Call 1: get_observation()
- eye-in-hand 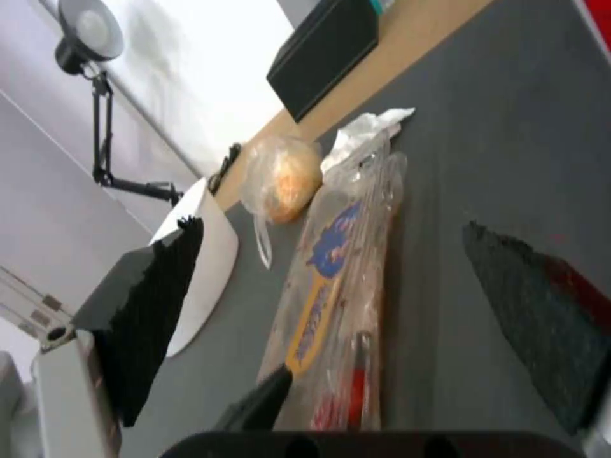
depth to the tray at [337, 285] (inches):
8.6
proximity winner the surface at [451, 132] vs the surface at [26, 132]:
surface at [451, 132]
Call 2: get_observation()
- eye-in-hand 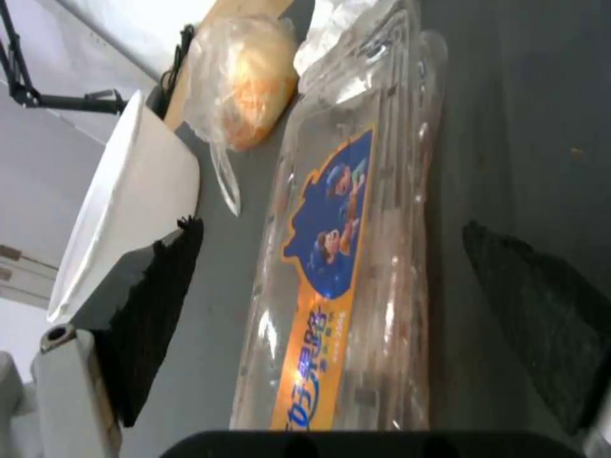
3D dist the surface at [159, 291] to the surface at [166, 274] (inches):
0.2
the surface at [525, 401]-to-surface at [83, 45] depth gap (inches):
28.0
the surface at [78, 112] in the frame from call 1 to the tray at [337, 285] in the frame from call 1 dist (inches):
47.3
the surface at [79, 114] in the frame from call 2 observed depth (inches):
41.5
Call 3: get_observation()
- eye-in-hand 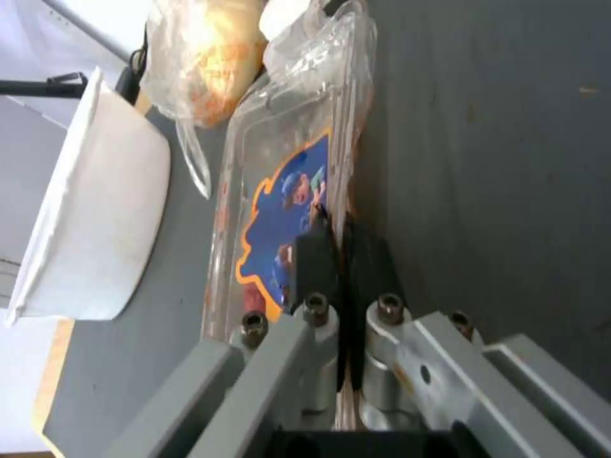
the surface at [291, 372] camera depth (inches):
2.9
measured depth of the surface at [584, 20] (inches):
4.1
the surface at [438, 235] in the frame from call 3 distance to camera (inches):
4.8
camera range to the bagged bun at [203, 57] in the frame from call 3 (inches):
9.7
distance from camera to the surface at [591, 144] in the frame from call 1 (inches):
7.3
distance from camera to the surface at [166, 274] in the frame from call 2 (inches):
3.7
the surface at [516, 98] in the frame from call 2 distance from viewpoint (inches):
5.6
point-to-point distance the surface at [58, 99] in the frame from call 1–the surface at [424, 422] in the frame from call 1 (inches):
51.6
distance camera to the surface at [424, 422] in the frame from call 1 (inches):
6.8
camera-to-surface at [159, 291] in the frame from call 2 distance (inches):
3.5
